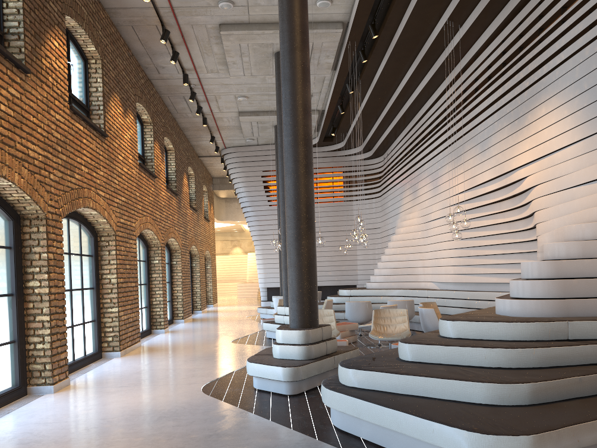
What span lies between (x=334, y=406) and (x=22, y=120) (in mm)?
4728

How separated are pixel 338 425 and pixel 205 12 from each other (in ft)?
26.3

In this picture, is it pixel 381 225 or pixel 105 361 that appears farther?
pixel 381 225

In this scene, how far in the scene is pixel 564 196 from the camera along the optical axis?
22.2 ft

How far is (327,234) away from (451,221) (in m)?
10.2

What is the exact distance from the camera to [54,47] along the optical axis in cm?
720

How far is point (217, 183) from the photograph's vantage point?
25.6m

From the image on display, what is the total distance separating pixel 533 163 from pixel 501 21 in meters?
2.50

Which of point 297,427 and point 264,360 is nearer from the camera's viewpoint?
point 297,427

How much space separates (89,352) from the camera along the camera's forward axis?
869 centimetres

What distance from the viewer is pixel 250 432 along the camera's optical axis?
176 inches

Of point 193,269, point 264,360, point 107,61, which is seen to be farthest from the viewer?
point 193,269

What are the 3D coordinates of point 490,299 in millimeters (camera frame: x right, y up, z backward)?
(3743, -1473, -10128)

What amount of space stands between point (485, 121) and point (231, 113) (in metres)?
8.37

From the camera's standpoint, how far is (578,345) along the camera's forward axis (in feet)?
13.9

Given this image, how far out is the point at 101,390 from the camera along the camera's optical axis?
6.43 meters

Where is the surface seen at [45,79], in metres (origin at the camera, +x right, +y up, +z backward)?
(-3.20, 1.82, -6.83)

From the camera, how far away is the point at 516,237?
9.12 meters

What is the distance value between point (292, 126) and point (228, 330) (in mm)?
7708

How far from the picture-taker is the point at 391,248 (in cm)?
1426

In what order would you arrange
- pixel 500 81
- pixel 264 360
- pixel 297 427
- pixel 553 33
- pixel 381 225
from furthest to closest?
pixel 381 225, pixel 500 81, pixel 553 33, pixel 264 360, pixel 297 427

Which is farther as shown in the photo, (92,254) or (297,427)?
(92,254)

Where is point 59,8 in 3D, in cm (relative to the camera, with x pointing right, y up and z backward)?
(-327, 294, -749)
